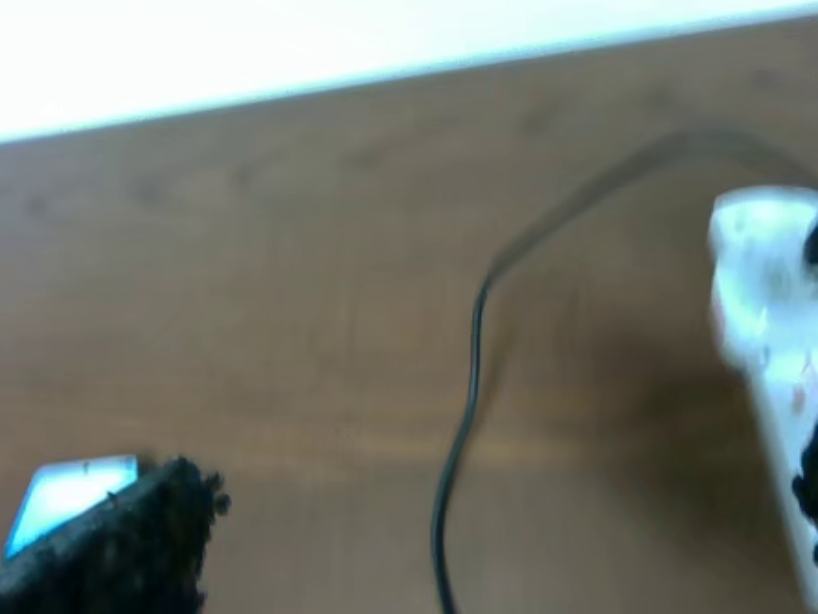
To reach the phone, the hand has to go left.
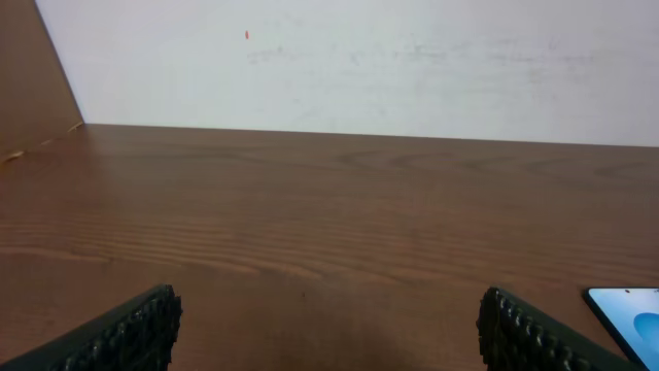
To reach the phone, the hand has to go right.
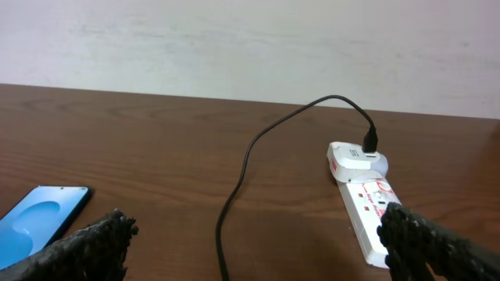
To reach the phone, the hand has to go left.
